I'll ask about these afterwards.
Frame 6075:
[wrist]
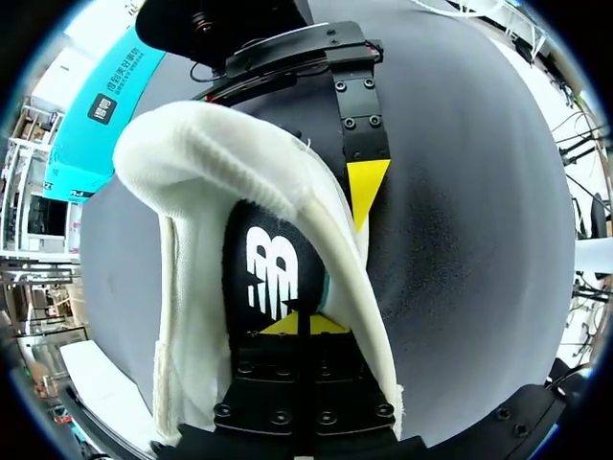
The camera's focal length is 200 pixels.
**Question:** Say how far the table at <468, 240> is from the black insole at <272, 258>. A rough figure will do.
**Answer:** 135 mm.

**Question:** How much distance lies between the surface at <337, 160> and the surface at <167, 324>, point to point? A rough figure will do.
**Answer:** 139 mm.

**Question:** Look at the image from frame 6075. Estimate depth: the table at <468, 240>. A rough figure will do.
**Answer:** 109 mm.

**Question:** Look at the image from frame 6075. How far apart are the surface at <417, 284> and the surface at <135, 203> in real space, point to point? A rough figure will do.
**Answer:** 315 mm.

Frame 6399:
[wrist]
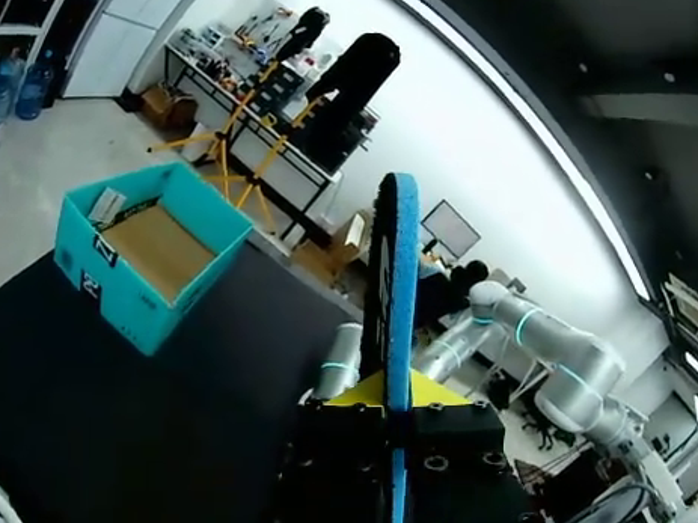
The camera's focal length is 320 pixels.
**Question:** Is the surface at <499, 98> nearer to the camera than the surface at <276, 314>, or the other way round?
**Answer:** The surface at <276, 314>.

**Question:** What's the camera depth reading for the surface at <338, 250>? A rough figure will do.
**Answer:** 2780 mm.

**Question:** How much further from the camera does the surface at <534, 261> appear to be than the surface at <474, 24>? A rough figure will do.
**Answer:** 1189 mm.

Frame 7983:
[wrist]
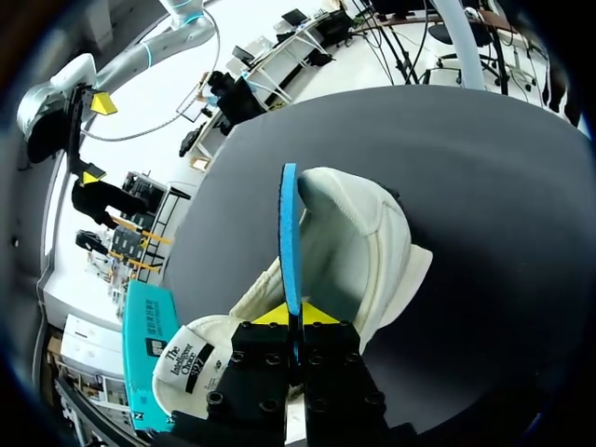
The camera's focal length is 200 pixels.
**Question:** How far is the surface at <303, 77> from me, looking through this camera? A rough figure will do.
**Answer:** 2691 mm.

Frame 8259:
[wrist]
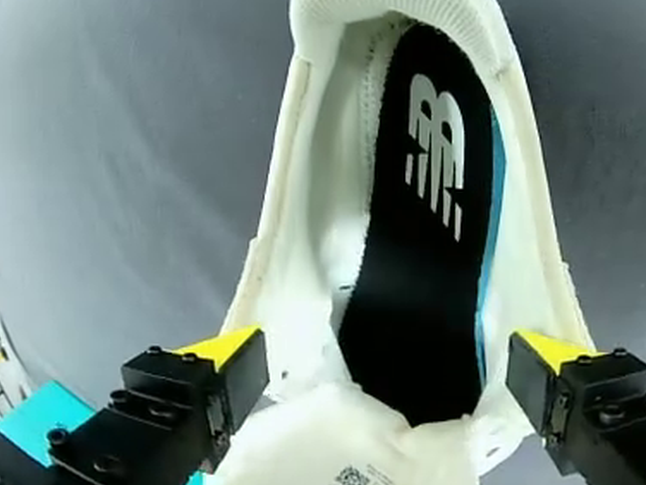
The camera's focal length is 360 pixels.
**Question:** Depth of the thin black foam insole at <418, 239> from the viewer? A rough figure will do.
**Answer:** 143 mm.

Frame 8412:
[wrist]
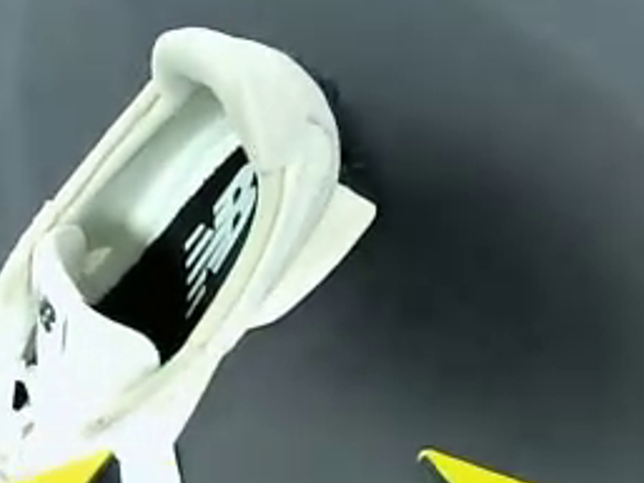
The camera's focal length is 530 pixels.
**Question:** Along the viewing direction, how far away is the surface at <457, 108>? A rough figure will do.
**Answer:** 243 mm.

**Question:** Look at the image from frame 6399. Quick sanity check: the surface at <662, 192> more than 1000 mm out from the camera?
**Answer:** Yes.

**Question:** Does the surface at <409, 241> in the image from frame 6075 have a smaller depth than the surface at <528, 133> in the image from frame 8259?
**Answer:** No.

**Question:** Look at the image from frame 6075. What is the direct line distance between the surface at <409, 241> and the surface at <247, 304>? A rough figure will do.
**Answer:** 110 mm.

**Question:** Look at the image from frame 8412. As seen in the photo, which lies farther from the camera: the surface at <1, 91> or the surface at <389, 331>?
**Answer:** The surface at <1, 91>.

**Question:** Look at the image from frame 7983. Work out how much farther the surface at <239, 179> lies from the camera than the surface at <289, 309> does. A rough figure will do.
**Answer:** 366 mm.

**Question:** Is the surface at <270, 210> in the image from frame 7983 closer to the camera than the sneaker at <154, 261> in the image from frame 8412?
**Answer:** No.

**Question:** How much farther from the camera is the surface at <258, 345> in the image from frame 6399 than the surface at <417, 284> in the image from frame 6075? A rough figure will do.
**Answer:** 595 mm.

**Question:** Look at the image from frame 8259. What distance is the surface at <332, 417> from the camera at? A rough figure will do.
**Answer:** 107 mm.

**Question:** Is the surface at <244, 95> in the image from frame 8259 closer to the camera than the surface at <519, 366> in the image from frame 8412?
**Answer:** Yes.

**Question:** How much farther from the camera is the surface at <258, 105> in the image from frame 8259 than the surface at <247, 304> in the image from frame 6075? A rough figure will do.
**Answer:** 75 mm.

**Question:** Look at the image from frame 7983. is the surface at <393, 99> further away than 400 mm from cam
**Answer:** No.

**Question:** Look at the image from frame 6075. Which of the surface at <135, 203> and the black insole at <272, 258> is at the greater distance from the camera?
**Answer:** The surface at <135, 203>.

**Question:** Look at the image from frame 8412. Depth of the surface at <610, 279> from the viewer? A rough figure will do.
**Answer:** 227 mm.

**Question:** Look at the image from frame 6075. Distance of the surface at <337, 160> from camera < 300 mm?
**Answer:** Yes.

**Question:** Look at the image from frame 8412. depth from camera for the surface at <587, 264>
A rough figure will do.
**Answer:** 229 mm.

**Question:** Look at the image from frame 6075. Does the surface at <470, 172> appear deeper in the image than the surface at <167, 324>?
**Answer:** Yes.

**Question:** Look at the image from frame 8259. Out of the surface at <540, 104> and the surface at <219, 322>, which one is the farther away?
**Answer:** The surface at <219, 322>.

